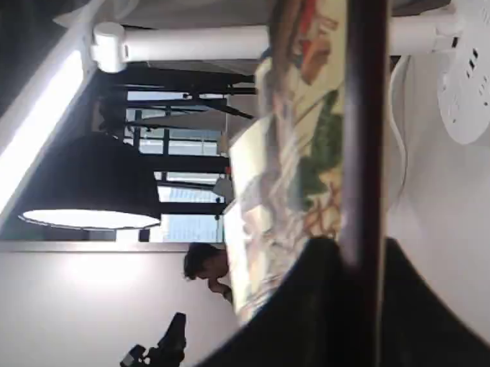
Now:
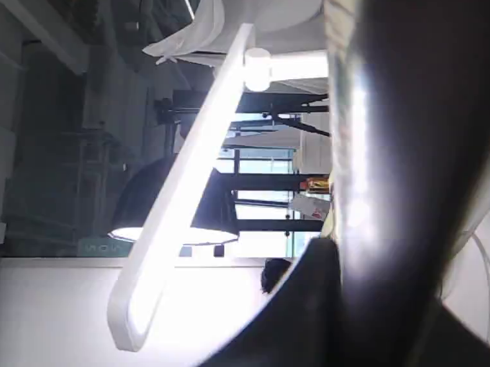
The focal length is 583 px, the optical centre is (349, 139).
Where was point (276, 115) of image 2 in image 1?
[197, 95]
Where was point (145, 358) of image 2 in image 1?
[56, 345]
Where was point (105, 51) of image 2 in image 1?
[20, 19]
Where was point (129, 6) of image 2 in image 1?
out of view
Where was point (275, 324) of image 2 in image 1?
on the gripper
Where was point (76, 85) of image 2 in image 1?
out of view
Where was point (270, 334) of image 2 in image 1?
on the gripper
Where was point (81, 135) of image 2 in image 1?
out of view
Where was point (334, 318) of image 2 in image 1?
on the gripper
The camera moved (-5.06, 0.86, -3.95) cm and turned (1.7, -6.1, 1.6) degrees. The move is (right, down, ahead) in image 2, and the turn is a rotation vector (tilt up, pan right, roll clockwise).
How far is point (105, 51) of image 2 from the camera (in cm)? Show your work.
Match in image 1: (20, 19)
Lens distortion: small
With the camera's turn undone = (20, 19) rotated by (-1.7, 6.1, -1.6) degrees = (96, 50)
Shift in x = 96 - 105 = -9 px, too small to triangulate
Depth: about 515.6 cm
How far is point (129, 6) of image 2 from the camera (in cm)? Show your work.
Match in image 1: out of view, so can't triangulate
Depth: about 546.6 cm
